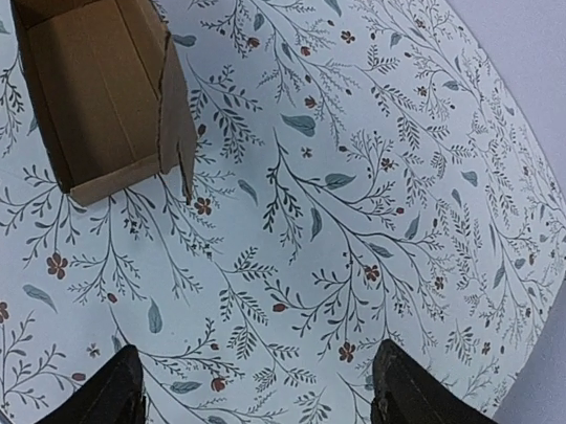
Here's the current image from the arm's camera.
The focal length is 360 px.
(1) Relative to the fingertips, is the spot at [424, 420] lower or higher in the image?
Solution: Lower
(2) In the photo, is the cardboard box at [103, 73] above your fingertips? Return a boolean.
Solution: True
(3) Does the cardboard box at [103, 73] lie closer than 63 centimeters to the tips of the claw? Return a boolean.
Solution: True
